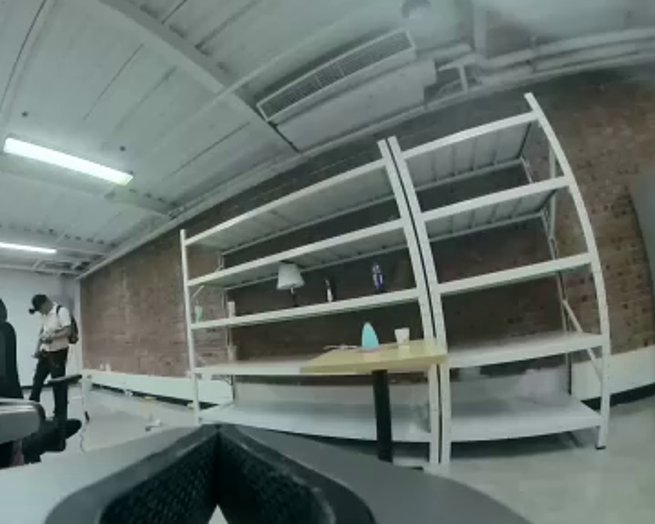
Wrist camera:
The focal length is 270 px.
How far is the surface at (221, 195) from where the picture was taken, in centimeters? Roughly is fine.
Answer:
Approx. 310 centimeters
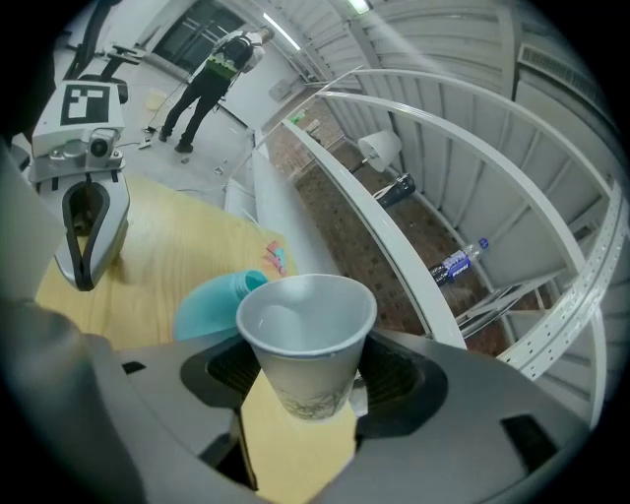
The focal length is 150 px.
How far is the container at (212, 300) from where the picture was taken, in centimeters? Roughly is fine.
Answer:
Approx. 10 centimeters
